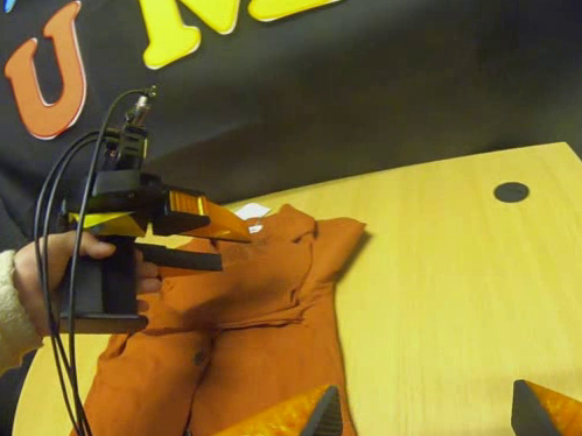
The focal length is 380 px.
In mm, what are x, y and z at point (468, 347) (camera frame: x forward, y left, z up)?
(329, -173, -153)

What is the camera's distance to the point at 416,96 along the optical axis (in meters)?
0.565

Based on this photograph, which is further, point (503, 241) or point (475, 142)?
point (475, 142)

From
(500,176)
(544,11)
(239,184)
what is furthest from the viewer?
(239,184)

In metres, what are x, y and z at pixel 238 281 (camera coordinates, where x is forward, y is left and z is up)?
(0.569, 0.085, -0.107)

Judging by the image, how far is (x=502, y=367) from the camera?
291 mm

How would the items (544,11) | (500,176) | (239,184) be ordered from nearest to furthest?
(544,11) < (500,176) < (239,184)

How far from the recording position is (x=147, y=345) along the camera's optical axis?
1.771 feet

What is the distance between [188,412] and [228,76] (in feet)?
1.845

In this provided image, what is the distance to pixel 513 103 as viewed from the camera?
1.719ft

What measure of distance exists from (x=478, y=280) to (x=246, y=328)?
0.309 metres

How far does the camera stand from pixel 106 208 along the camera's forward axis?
29.4cm

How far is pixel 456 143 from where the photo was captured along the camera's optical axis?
2.029ft

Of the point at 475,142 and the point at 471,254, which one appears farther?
the point at 475,142

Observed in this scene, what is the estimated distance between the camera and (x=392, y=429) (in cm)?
29.2

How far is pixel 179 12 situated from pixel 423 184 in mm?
559

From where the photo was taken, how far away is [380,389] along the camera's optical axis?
0.335 metres

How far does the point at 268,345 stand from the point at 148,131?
0.532 meters

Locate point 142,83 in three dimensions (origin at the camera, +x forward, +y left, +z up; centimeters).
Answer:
(63.6, 30.3, 27.8)

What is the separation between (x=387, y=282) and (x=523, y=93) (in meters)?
0.423

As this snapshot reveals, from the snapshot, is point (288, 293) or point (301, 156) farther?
point (301, 156)

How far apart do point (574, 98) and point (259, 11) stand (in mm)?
551

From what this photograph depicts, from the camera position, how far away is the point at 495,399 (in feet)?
0.877
